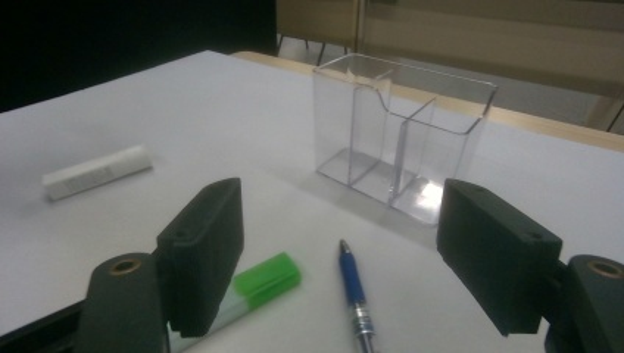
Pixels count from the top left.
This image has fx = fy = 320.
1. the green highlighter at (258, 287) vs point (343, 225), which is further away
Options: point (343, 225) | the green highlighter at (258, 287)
point (343, 225)
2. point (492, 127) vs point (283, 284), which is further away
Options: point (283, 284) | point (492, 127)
point (492, 127)
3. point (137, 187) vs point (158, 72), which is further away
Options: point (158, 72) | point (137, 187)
point (158, 72)
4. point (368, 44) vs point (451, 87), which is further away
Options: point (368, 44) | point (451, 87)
point (368, 44)
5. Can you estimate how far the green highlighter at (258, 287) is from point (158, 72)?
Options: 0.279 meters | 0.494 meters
0.494 meters
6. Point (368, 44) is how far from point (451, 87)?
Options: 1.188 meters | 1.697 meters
1.697 meters
